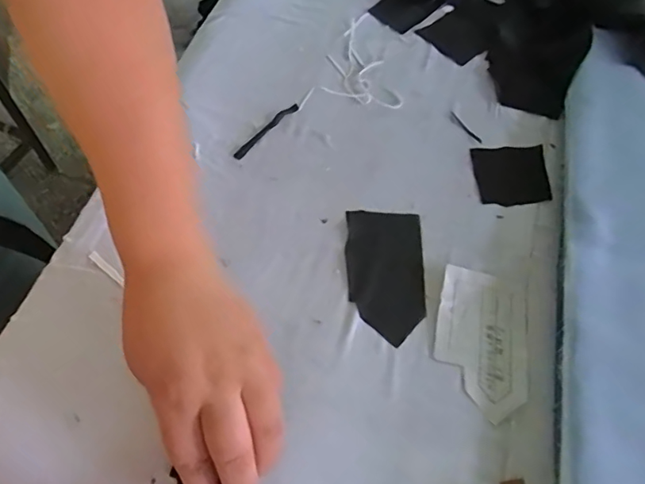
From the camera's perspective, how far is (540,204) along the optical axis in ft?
1.30

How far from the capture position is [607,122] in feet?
1.42

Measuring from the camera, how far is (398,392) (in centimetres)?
32.1

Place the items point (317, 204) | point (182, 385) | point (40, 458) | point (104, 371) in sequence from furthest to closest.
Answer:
point (317, 204), point (104, 371), point (40, 458), point (182, 385)

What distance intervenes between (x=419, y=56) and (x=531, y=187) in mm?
165

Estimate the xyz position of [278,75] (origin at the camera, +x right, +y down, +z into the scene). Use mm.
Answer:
(-41, -152, 463)

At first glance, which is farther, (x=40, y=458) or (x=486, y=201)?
(x=486, y=201)

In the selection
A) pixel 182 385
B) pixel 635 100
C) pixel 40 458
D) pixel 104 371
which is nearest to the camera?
pixel 182 385

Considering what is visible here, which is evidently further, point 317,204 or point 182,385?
point 317,204

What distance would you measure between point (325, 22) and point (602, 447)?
1.377 feet

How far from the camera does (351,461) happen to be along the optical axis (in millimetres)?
296

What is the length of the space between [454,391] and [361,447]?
0.231ft

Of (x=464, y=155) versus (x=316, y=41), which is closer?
(x=464, y=155)

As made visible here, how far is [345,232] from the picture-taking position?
0.38m

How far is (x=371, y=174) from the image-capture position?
0.40 m

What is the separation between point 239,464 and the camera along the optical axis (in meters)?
0.25

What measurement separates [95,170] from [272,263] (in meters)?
0.13

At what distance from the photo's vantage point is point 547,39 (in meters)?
0.50

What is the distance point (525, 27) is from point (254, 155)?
30.8 centimetres

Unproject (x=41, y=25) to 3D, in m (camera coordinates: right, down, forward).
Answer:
(-0.145, -0.112, 0.257)

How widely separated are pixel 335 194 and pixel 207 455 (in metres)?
0.21

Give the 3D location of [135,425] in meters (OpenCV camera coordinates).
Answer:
(-0.112, 0.110, 0.301)

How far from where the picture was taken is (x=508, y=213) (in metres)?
0.39
